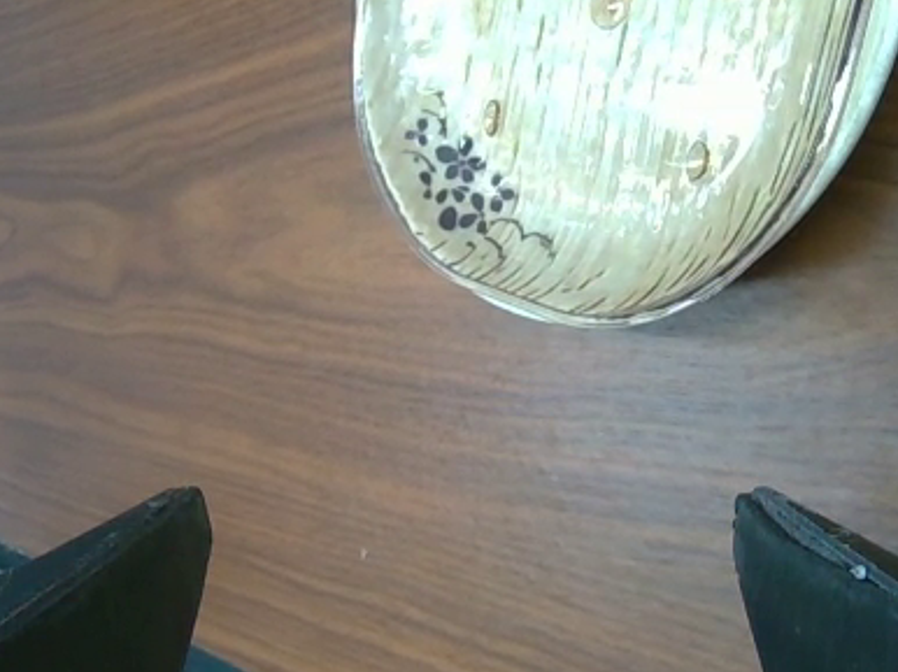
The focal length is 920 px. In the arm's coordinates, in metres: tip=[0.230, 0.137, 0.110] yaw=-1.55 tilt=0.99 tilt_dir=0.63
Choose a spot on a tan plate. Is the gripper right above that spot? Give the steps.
Tan plate: at (633, 24)
Going straight down, the gripper lands at: (736, 429)
Gap right in the picture ≈ -0.020 m
Gap up in the picture ≈ 0.094 m
Picture right, in the arm's axes = (cos(yaw), sin(yaw)) = (cos(-1.55), sin(-1.55)) = (0.021, -1.000)
Picture up, in the arm's axes = (-sin(yaw), cos(yaw)) = (1.000, 0.021)
Move = gap right × picture right + gap up × picture up = -0.020 × (0.021, -1.000) + 0.094 × (1.000, 0.021) = (0.094, 0.022) m
Target = tip + move = (0.230, 0.137) + (0.094, 0.022) = (0.324, 0.159) m
Length of the move = √(0.094² + 0.022²) = 0.097 m
Lined up (within 0.02 m)? 0.097 ≥ 0.02, so no
